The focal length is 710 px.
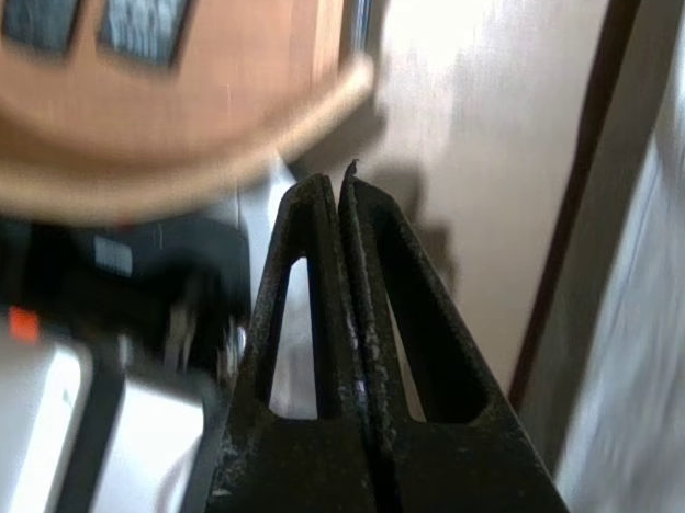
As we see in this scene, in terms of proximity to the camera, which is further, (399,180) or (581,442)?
(399,180)

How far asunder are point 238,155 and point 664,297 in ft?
0.997

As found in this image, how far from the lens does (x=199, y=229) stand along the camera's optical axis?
69.0 centimetres

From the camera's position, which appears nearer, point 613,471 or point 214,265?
point 613,471

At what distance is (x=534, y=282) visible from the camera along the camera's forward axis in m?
0.891

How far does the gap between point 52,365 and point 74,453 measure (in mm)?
55

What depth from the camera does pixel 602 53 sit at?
2.709 ft

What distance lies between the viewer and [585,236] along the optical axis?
70.2 centimetres

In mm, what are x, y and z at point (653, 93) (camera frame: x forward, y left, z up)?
(624, -261, 140)

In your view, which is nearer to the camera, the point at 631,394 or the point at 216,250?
the point at 631,394

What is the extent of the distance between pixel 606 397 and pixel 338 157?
1.503 feet

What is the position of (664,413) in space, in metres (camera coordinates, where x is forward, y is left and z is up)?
(0.465, -0.196, -0.096)

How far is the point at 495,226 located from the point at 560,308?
17.7 centimetres

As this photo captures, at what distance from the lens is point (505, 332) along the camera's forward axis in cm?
90.8

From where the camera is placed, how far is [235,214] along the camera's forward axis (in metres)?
0.683

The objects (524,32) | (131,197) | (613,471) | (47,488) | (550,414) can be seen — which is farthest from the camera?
(524,32)

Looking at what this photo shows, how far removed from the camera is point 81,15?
1.360 ft

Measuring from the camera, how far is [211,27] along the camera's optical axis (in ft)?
1.347

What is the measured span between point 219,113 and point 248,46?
44 millimetres

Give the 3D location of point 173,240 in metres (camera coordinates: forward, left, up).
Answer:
(0.697, 0.171, 0.017)

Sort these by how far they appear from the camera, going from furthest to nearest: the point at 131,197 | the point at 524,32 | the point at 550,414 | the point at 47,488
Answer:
the point at 524,32, the point at 550,414, the point at 47,488, the point at 131,197

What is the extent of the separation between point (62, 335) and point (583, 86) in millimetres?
650

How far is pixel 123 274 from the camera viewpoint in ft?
2.455
